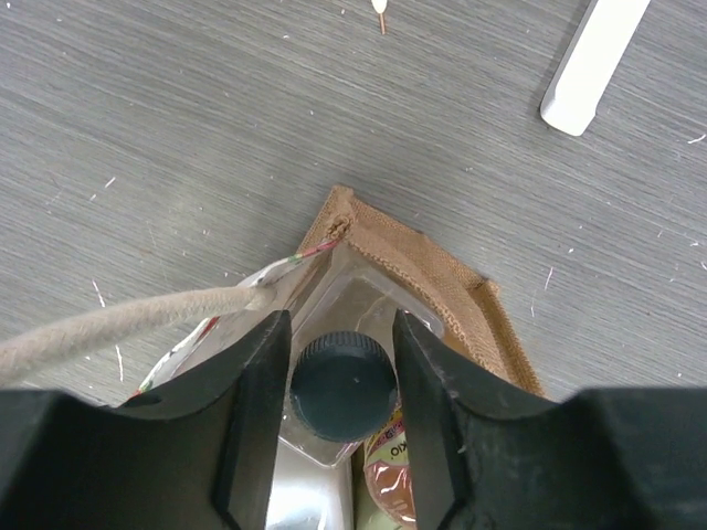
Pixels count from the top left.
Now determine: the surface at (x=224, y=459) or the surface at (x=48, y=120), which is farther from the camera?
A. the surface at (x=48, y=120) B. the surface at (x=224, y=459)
A
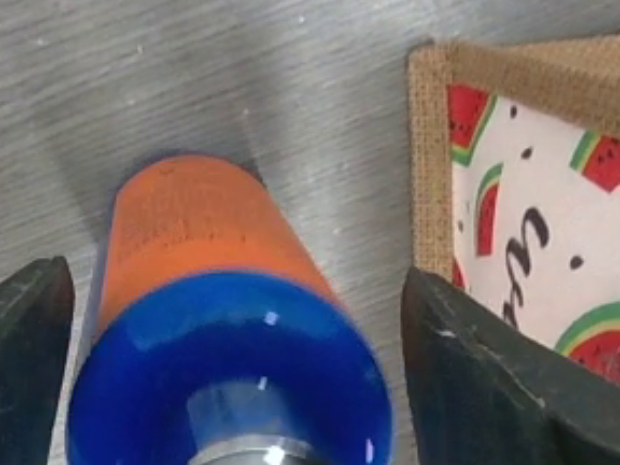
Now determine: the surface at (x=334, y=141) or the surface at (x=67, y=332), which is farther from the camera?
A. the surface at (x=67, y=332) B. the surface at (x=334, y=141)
B
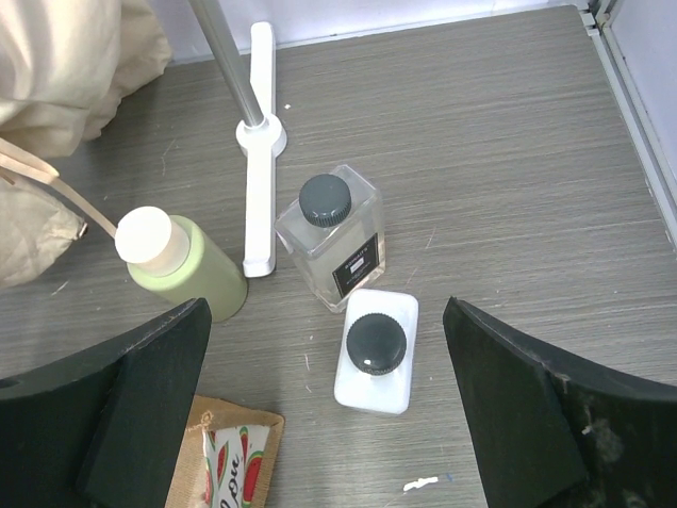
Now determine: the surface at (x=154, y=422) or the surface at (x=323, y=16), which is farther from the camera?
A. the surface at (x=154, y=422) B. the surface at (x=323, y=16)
B
